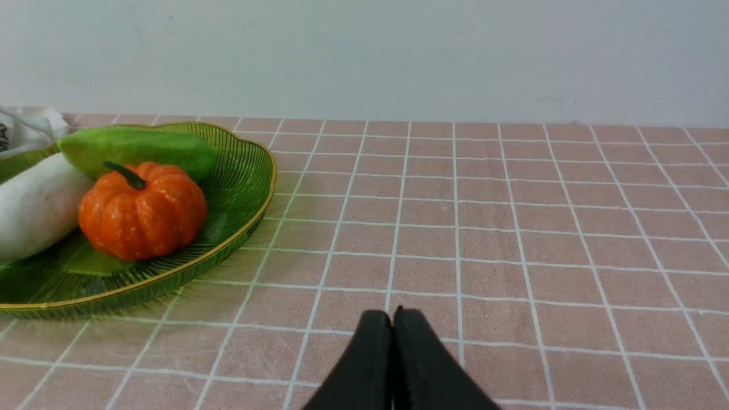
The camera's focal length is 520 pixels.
Comparing the point at (x=28, y=240) and the point at (x=666, y=216), the smaller distance from the camera belongs to the point at (x=28, y=240).
In camera coordinates, the point at (x=127, y=60) has a depth of 0.55 m.
The vector from the point at (x=375, y=138) to the point at (x=152, y=119) has a length of 0.26 m.
